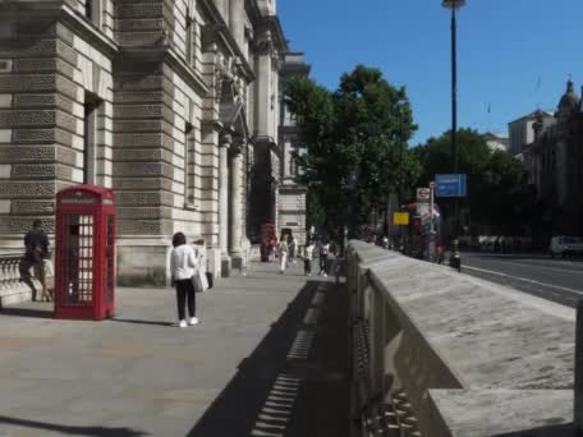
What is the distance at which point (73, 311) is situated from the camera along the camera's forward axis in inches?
522

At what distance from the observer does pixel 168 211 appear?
2172cm

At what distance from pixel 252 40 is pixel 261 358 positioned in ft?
157

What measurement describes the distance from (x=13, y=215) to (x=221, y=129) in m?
14.0

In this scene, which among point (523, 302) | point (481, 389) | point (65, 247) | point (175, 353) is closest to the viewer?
point (481, 389)

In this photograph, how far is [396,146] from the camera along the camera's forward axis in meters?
59.7

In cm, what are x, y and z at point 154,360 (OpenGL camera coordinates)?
(-166, -173, -929)

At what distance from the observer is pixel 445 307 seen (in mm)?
2662

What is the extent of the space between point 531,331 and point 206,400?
579 centimetres

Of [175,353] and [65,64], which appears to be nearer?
[175,353]

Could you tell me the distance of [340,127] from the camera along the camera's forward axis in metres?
59.2

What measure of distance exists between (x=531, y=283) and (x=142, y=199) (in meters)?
13.6

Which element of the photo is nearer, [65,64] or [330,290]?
[65,64]

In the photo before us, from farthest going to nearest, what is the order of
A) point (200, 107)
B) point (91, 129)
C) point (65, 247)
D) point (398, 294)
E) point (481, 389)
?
point (200, 107)
point (91, 129)
point (65, 247)
point (398, 294)
point (481, 389)

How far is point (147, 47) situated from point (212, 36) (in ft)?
26.0

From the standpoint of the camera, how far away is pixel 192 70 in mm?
24207

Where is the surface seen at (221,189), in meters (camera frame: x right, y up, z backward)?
(-2.82, 1.16, -31.10)

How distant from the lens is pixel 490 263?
44.8 meters

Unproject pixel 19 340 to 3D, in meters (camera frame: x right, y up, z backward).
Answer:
(-3.73, -1.68, -10.48)

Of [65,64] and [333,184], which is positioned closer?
[65,64]

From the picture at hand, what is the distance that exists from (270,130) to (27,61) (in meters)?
42.9

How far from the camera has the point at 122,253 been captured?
822 inches

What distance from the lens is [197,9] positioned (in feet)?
90.1
